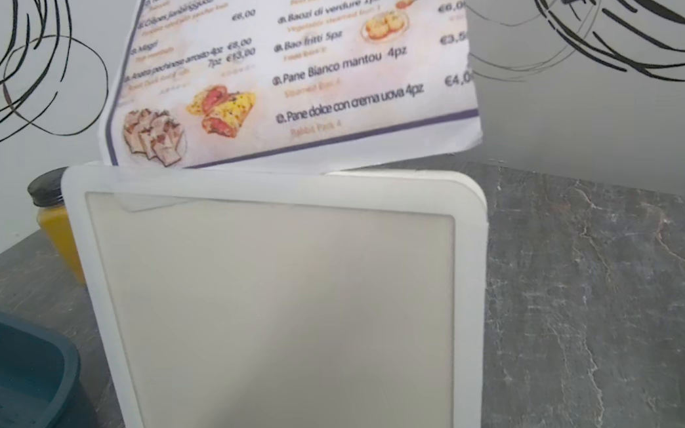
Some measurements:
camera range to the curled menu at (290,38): 16 cm
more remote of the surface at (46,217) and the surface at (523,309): the surface at (46,217)
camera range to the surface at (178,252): 18 cm
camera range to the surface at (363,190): 14 cm
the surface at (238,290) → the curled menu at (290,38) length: 9 cm
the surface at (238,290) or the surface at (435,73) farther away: the surface at (238,290)
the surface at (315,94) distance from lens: 16 cm
